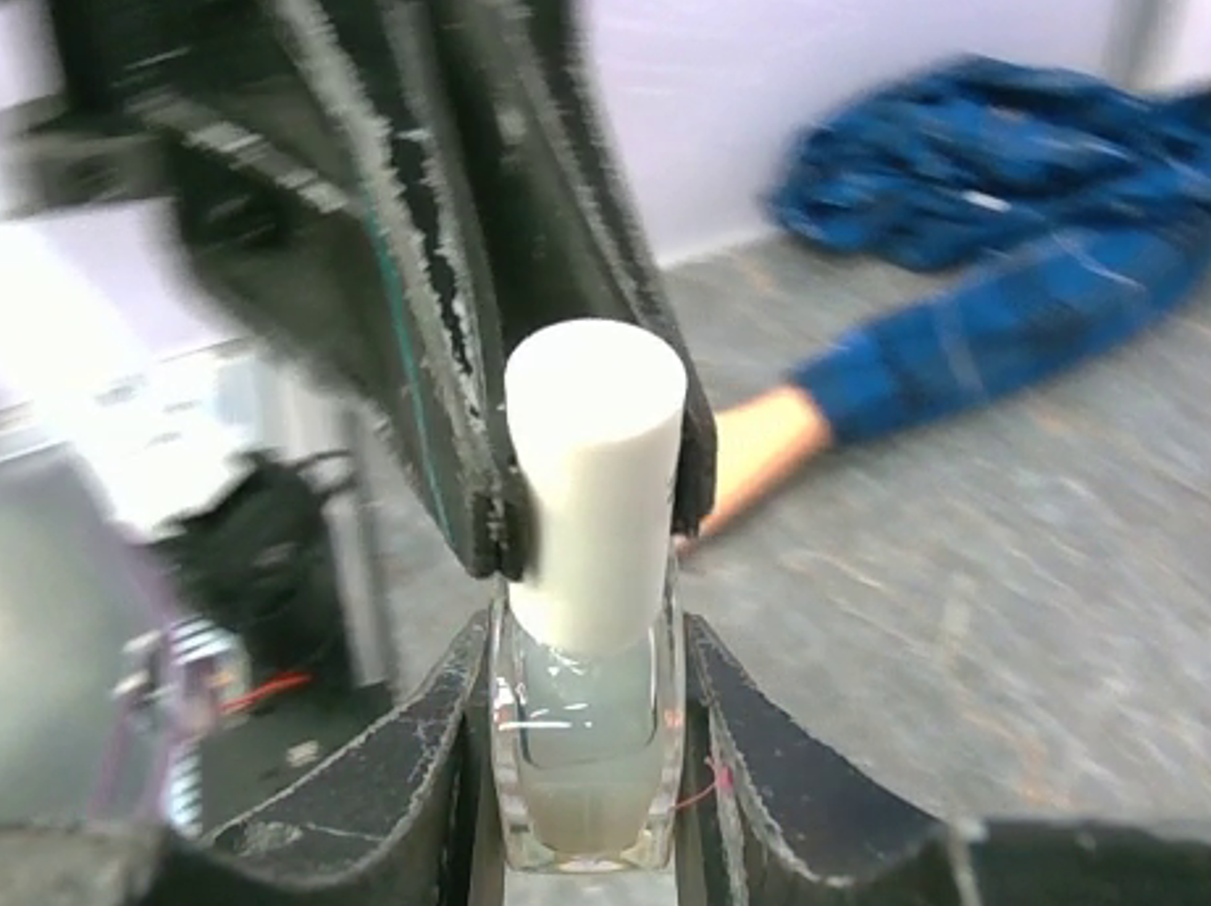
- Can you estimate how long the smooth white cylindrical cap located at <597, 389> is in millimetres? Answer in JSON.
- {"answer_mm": 33}
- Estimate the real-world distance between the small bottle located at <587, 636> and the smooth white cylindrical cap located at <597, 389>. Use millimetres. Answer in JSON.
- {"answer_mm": 28}
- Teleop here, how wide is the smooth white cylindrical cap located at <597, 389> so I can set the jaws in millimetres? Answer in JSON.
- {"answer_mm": 13}
